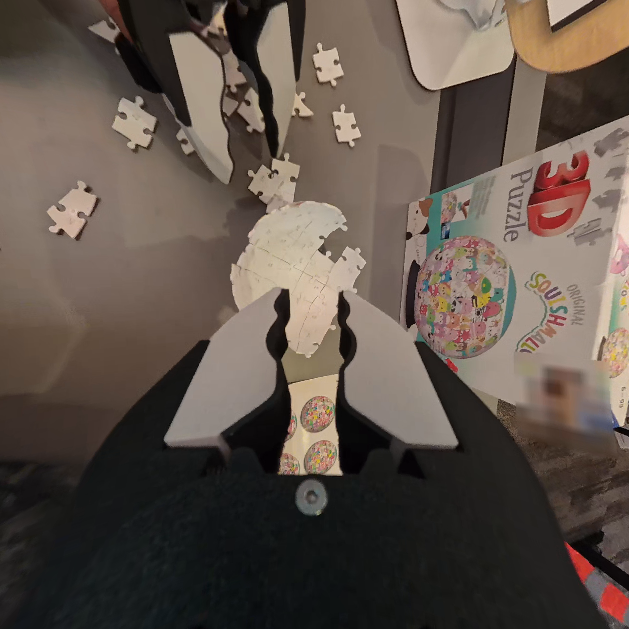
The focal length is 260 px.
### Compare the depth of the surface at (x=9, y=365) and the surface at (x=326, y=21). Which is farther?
Of the two, the surface at (x=9, y=365) and the surface at (x=326, y=21), the farther is the surface at (x=326, y=21).

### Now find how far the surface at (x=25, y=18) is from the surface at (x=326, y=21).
The 3D distance between the surface at (x=326, y=21) and the surface at (x=25, y=18) comes to 9.7 in.

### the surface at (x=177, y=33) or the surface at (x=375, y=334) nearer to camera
In this photo, of the surface at (x=177, y=33) and the surface at (x=375, y=334), the one closer to the camera is the surface at (x=375, y=334).

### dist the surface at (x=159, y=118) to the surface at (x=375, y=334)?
The distance of the surface at (x=159, y=118) from the surface at (x=375, y=334) is about 10.7 in.

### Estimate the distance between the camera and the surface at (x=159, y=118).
The camera is separated from the surface at (x=159, y=118) by 9.0 in.

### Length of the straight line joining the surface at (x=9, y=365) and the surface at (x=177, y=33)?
The surface at (x=9, y=365) and the surface at (x=177, y=33) sit about 10.6 in from each other.

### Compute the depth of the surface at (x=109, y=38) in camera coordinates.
The z-distance from the camera to the surface at (x=109, y=38) is 8.2 in.

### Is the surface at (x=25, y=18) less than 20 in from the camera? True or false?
True.

